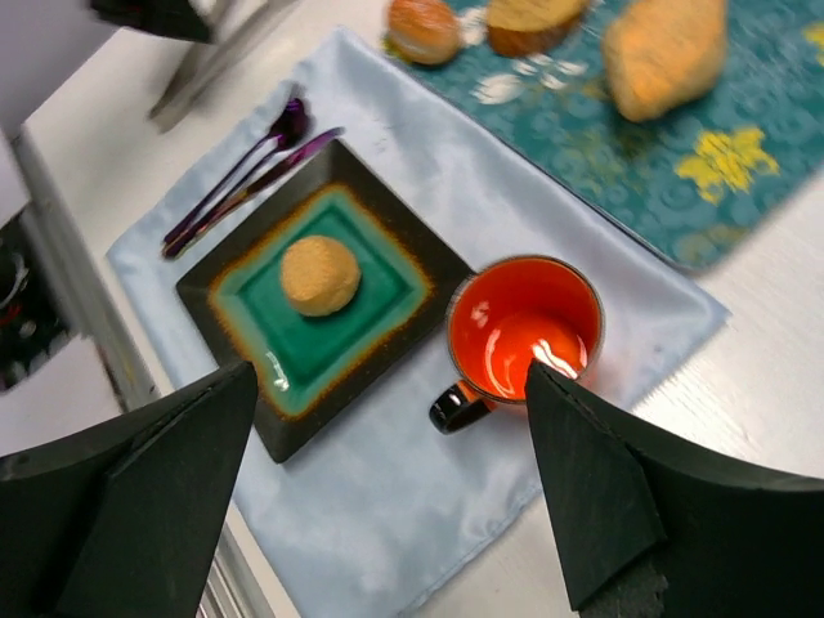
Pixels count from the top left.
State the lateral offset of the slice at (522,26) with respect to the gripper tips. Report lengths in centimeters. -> 9.7 cm to the right
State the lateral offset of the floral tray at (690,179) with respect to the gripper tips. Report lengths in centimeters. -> 20.6 cm to the right
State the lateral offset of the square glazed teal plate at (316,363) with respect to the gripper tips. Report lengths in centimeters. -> 7.3 cm to the left
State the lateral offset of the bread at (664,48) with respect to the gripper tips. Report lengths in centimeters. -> 17.8 cm to the right
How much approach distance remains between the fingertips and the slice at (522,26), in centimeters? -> 37.8 cm
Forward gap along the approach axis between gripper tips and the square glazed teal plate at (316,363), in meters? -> 0.147 m
